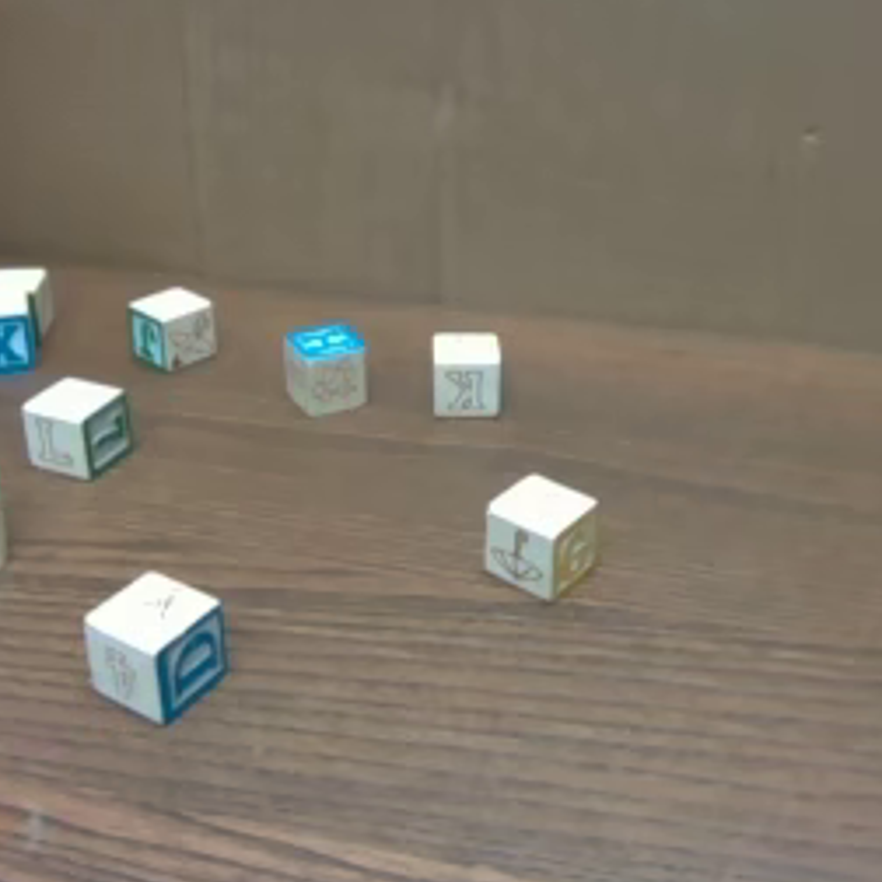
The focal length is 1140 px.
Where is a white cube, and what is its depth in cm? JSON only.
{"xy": [537, 516], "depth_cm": 40.6}
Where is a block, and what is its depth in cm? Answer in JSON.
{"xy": [155, 642], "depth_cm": 34.0}
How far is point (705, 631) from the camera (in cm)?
39.8
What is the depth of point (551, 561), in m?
0.400
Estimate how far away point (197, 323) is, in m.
0.564
